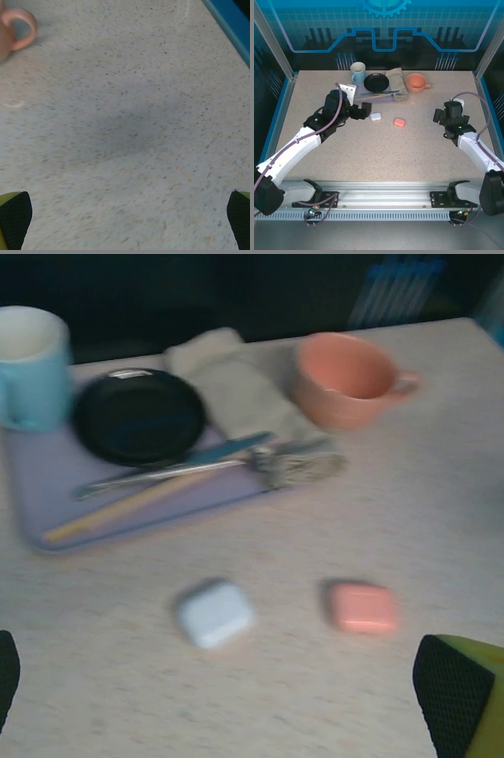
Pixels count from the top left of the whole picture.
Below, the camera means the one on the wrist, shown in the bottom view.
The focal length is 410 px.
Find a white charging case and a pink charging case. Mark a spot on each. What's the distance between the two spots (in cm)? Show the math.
White charging case: at (215, 613), depth ≈ 33.3 cm
Pink charging case: at (363, 608), depth ≈ 35.0 cm
Offset in the image plane ≈ 12.8 cm
Depth offset = 35.0 - 33.3 = 1.7 cm
Distance = sqrt(offset in the image plane^2 + depth offset^2) = sqrt(12.8^2 + 1.7^2) = 12.9 cm
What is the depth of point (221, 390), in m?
0.479
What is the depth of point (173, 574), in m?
0.369
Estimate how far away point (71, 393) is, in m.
0.432
